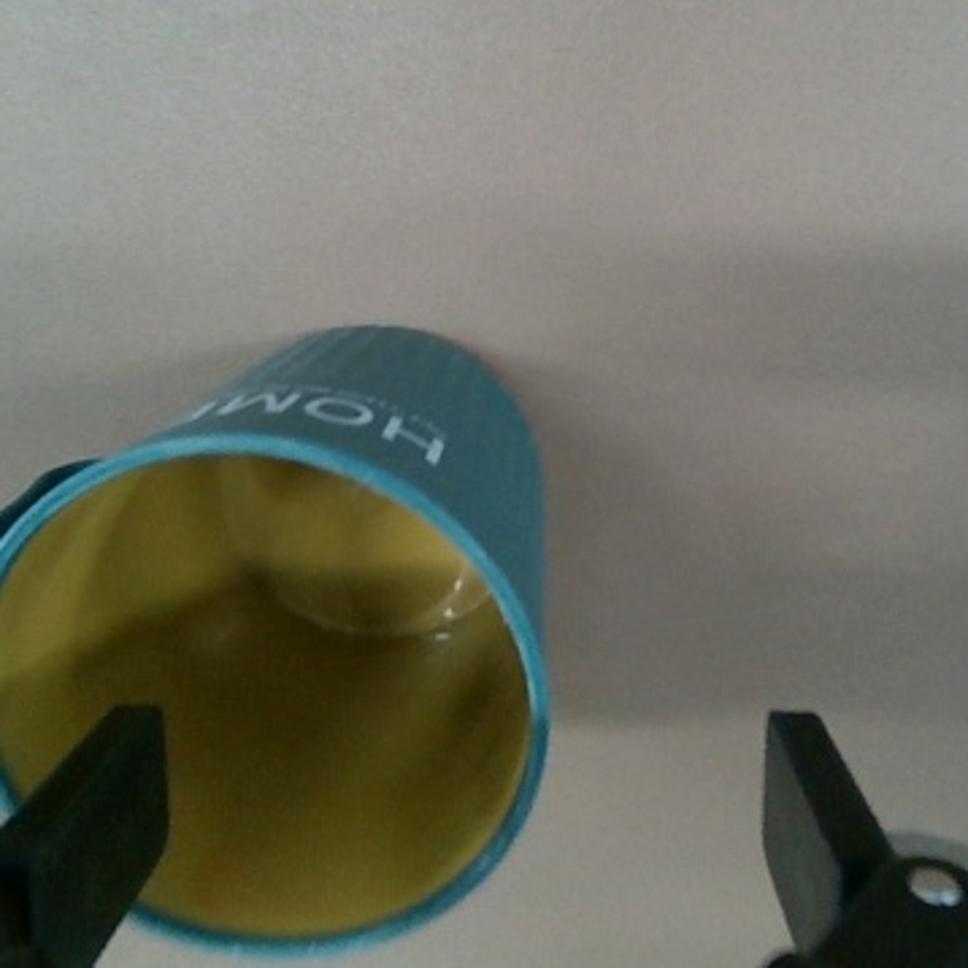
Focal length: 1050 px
Tell me how much farther the gripper must advance to line up with the cup at (x=282, y=636).
1) 3 inches
2) 5 inches
3) 11 inches
4) 7 inches
1)
The gripper needs to line up with the cup at (x=282, y=636); what side-to-side move does that take?
1) right: 2 inches
2) left: 2 inches
2)
